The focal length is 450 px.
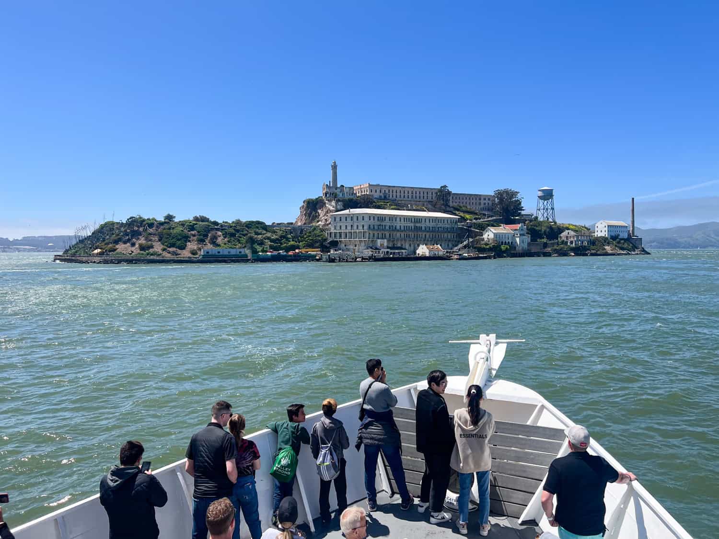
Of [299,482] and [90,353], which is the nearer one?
[299,482]

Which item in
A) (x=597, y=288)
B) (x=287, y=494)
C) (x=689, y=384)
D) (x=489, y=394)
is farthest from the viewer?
(x=597, y=288)

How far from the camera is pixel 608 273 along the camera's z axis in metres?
59.7

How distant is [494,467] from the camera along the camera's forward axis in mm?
4922

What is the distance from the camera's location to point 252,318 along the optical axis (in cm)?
2795

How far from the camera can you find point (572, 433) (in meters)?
3.35

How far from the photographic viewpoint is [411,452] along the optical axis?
208 inches

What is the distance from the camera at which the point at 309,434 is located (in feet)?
15.8

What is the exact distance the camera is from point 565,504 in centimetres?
341

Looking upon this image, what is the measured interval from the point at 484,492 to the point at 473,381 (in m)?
2.64

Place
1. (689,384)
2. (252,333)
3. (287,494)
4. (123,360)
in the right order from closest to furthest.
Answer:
(287,494)
(689,384)
(123,360)
(252,333)

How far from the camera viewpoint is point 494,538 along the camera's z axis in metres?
4.44

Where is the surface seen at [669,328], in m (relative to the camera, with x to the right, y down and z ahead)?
(15.37, 2.92, 22.31)

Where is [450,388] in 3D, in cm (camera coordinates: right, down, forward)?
(146, 190, 718)

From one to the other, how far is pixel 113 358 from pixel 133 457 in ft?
56.6

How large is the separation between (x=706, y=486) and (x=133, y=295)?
41888mm

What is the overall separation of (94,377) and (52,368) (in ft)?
9.13

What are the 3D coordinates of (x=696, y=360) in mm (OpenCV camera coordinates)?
(12314, 3308, 16453)

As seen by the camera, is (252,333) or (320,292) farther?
(320,292)

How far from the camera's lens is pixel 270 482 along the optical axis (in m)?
4.86

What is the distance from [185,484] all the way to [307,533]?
1.38 metres

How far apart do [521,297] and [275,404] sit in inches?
1115

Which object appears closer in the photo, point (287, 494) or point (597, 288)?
point (287, 494)
